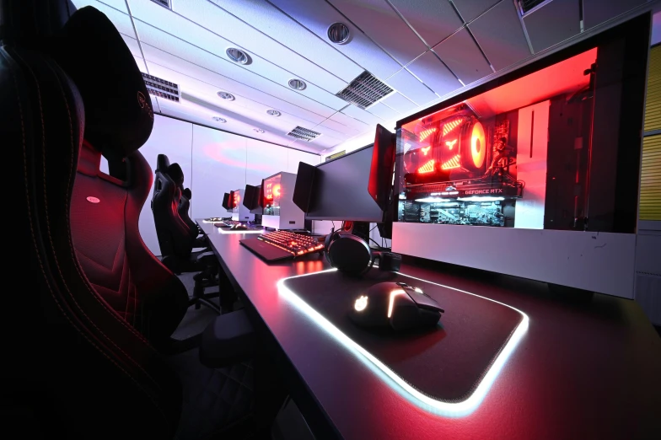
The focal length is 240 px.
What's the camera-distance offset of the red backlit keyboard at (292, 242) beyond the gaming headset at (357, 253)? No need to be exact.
8 inches.
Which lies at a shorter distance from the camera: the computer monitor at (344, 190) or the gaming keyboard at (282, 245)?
The gaming keyboard.
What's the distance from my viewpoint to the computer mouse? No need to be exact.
13 inches.
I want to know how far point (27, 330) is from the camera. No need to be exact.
11 inches.
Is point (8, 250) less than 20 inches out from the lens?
Yes.
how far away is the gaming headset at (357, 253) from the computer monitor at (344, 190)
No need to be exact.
16 inches.
